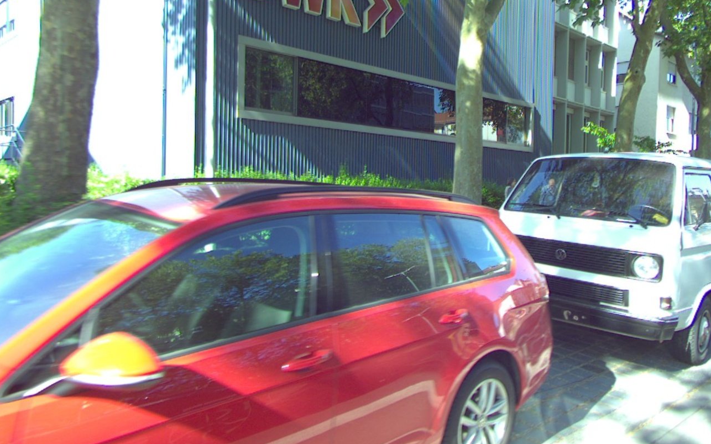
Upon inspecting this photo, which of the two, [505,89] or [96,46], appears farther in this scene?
[505,89]

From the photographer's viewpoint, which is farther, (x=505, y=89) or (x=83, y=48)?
(x=505, y=89)

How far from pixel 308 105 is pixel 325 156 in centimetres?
143

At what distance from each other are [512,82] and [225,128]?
41.5ft

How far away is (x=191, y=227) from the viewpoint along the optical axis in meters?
1.94

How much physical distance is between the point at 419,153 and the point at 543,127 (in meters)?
7.84

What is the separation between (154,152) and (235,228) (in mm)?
12394

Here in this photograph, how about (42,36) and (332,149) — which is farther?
(332,149)

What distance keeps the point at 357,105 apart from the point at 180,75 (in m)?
5.22

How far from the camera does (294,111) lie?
47.0ft

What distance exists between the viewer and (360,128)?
1569 cm

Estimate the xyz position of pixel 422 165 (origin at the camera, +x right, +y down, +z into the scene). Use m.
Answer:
(2.13, -1.76, 17.73)

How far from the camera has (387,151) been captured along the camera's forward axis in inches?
654

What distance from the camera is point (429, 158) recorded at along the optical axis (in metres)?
17.9

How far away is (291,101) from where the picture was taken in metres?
14.6

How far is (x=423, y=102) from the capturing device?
17.5m

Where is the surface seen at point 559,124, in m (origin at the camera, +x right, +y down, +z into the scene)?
(9.91, -4.59, 27.06)

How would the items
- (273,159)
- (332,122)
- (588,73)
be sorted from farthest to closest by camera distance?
1. (588,73)
2. (332,122)
3. (273,159)

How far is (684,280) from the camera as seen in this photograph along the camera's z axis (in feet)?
15.3

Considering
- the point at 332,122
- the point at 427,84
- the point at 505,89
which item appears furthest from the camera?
the point at 505,89

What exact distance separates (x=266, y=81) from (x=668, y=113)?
3142 centimetres

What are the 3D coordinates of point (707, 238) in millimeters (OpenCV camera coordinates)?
(3066, 135, 4951)

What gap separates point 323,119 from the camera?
48.4 feet
